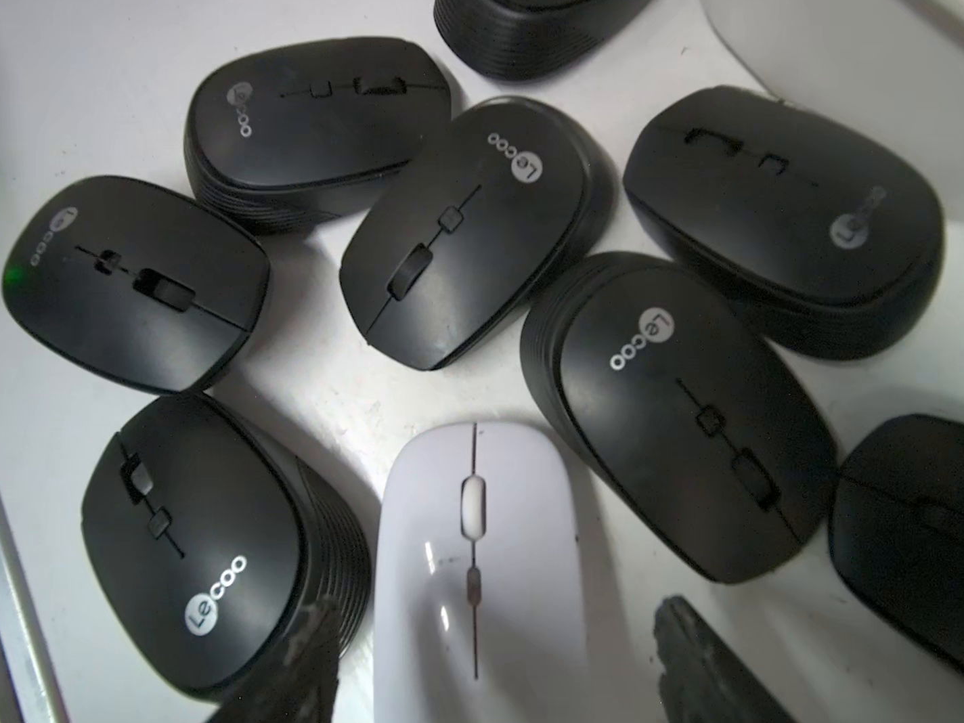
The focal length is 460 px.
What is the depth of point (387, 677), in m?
0.119
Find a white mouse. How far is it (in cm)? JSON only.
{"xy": [488, 709], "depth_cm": 11.2}
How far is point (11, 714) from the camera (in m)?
0.144
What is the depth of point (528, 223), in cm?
13.6
